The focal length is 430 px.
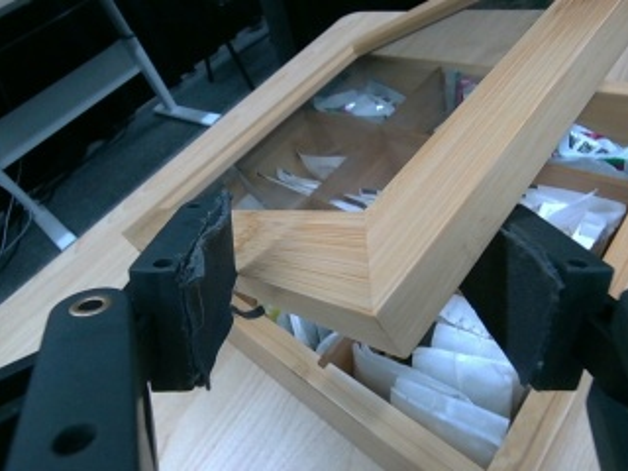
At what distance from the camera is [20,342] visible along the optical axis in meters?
0.34

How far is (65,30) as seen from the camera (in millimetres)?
1706

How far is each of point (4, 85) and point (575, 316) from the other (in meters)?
2.09

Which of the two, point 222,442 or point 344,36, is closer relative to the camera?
point 222,442

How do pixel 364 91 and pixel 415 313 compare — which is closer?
pixel 415 313

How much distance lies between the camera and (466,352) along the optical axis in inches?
6.95

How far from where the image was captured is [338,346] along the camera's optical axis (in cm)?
17.2

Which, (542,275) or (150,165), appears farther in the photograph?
(150,165)

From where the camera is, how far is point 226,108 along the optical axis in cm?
192.3

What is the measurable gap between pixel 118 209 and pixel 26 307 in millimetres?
122

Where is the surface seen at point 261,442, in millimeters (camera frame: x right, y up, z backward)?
(-28, -113, -231)

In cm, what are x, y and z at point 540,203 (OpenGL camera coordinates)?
(11.4, 1.6, -21.2)

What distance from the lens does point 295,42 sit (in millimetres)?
1441

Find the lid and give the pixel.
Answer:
[452, 185]

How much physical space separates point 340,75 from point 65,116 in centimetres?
180.3

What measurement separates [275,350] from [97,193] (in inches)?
73.16

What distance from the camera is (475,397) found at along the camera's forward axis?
168 mm

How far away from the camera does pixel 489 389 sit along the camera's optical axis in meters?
0.17
